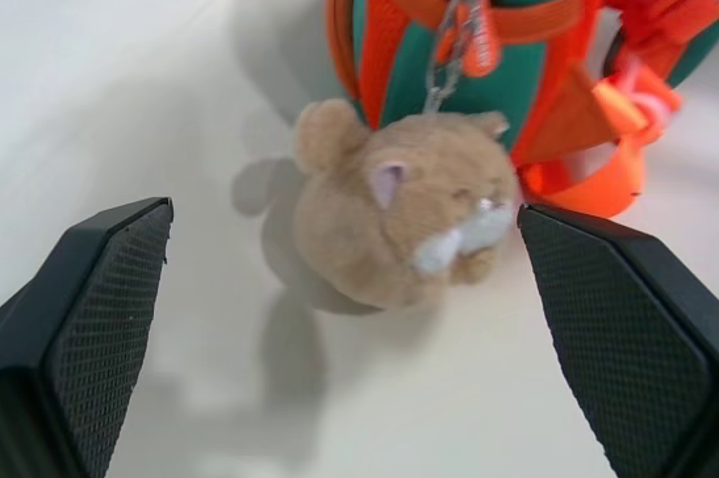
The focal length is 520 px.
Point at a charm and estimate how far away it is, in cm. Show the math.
Pixel: (397, 210)
Edge pixels: (403, 306), (408, 115)
Apparent size = sqrt((408 - 403)^2 + (306 - 115)^2) = 191 px
True size ≈ 5.6 cm
Distance = focal length * true size / apparent size = 520 * 5.6 / 191 = 15.2 cm
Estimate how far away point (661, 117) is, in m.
0.204
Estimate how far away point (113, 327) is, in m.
0.075
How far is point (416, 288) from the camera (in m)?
0.149
